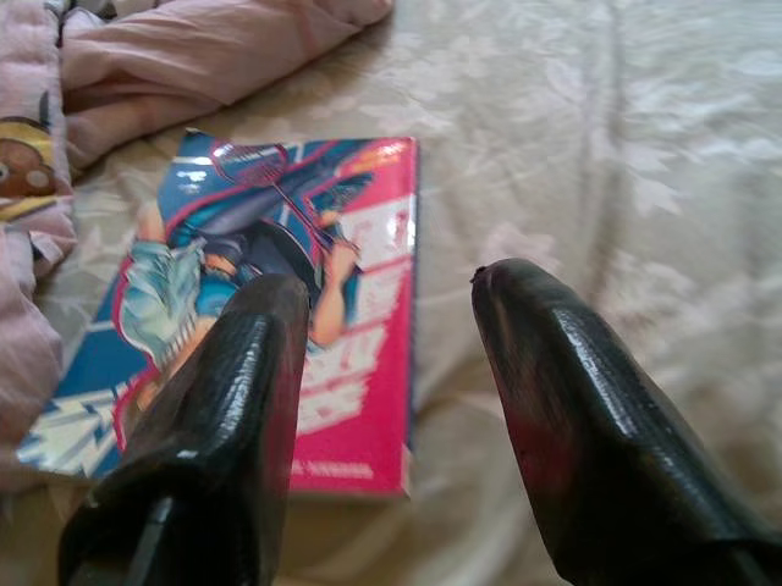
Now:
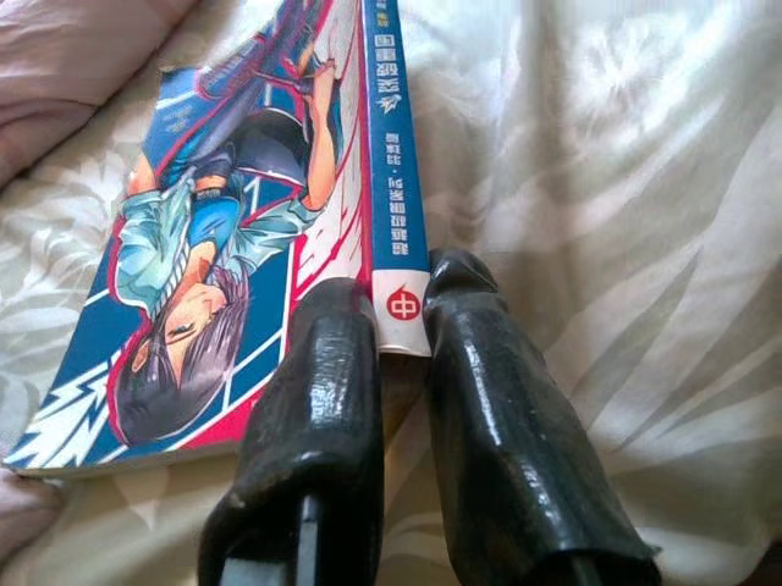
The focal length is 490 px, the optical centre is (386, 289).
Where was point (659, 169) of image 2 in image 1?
hidden
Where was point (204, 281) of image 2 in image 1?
hidden
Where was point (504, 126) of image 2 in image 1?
hidden
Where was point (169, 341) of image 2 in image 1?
hidden
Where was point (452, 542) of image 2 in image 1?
on the gripper
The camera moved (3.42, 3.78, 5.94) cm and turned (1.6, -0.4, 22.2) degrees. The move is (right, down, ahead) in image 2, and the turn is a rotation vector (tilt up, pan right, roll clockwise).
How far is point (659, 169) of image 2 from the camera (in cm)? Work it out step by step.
Match in image 1: hidden, so can't triangulate
Estimated depth ≈ 13.3 cm
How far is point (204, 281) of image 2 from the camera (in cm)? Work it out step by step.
Match in image 1: hidden, so can't triangulate
Estimated depth ≈ 17.4 cm
